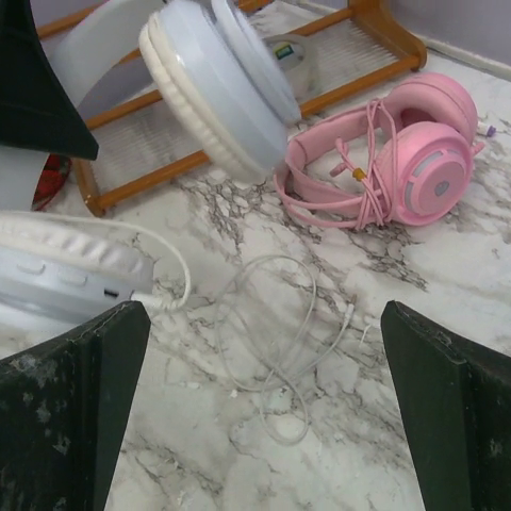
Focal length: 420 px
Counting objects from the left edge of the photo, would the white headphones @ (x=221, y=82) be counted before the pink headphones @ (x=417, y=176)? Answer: yes
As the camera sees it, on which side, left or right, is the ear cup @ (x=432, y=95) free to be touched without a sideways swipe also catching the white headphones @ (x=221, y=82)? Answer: right
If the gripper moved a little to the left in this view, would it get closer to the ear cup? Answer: no
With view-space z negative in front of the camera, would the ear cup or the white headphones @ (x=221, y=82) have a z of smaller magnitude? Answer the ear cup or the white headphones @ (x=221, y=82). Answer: the white headphones
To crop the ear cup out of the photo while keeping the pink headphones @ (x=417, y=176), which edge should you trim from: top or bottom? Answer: top
